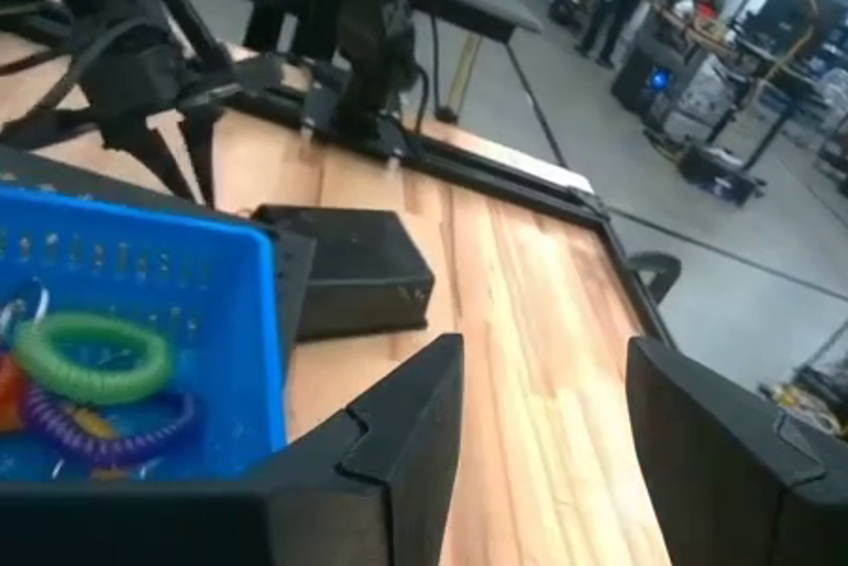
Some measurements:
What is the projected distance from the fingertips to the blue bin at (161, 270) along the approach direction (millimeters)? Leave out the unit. 111
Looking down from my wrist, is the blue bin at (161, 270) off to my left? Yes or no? yes
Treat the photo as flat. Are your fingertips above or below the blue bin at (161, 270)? below
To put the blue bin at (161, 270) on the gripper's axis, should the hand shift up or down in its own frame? down
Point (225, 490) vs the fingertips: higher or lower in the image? lower
